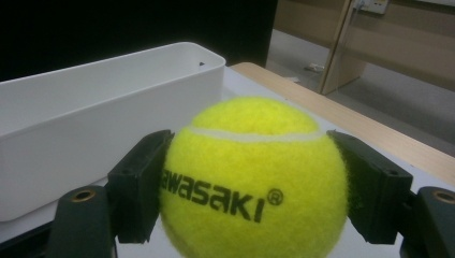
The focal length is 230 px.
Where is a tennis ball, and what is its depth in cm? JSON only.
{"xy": [253, 190], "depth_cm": 6.4}
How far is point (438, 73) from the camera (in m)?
1.248
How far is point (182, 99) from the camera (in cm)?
27.2
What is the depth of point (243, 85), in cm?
43.8
